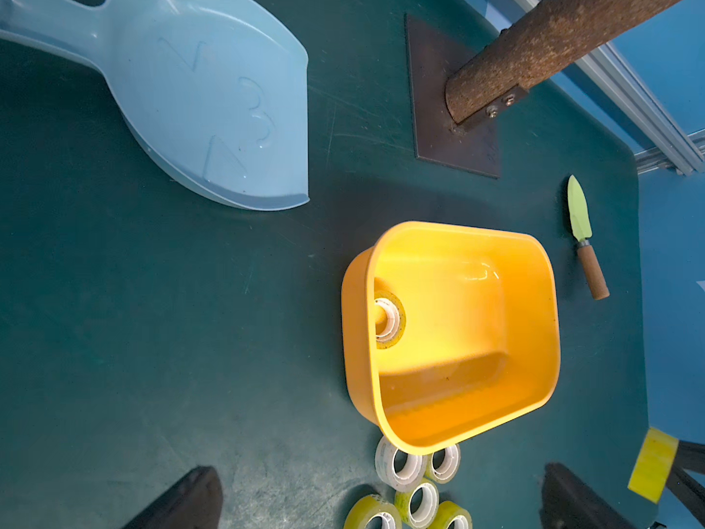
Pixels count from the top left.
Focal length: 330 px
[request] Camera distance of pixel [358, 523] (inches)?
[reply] 9.8 in.
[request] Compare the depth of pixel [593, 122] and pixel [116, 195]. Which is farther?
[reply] Pixel [593, 122].
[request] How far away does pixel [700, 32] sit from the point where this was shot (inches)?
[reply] 16.7 in.
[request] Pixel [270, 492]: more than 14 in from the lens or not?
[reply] No.
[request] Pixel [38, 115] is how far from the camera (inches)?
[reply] 7.9 in.
